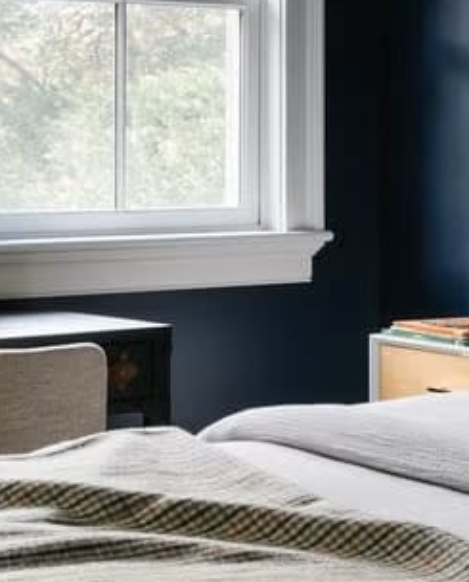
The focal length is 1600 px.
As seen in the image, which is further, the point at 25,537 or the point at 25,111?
the point at 25,111

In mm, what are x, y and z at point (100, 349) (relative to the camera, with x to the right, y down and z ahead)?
(-272, 118, 3273)

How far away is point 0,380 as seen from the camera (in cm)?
315

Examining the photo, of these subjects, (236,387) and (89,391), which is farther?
(236,387)

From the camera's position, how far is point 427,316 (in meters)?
4.80

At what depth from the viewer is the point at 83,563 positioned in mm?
1853

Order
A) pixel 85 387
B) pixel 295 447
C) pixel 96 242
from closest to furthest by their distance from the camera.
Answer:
pixel 295 447 → pixel 85 387 → pixel 96 242

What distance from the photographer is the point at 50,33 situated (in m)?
4.30

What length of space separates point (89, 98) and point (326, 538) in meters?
2.63

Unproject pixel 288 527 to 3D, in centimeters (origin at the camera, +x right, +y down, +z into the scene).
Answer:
(7, 29, 198)

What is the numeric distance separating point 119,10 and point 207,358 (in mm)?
1013

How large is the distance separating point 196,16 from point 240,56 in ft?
0.60

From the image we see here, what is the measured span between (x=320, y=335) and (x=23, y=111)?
1.16 m

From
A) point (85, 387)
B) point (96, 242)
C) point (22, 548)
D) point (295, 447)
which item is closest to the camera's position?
point (22, 548)

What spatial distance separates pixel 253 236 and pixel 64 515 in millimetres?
2531

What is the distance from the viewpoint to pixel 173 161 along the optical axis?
4550 mm

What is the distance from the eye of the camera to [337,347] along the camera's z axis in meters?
4.87

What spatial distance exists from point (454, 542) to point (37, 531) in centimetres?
52

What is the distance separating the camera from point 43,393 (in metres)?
3.19

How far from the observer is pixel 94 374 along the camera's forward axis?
3.26m

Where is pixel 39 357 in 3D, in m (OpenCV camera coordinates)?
(-0.39, 0.13, 3.18)

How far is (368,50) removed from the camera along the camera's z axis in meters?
4.84

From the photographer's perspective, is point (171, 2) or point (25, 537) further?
point (171, 2)
